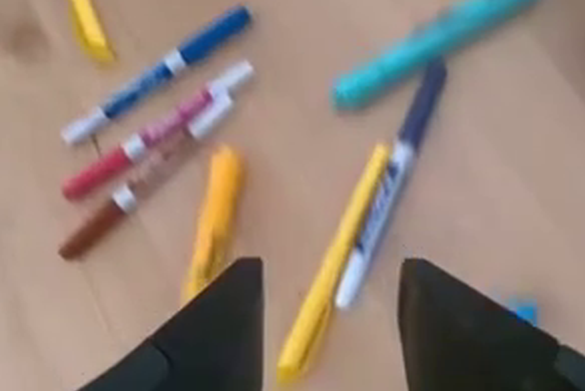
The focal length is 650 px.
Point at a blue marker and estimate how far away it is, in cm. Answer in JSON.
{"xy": [193, 51], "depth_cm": 38.2}
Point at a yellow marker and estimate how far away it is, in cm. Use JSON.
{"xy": [305, 337], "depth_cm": 32.9}
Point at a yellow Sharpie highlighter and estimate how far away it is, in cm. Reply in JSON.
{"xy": [225, 161], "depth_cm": 35.6}
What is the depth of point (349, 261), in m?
0.332
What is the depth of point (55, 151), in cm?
40.7
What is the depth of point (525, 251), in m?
0.315
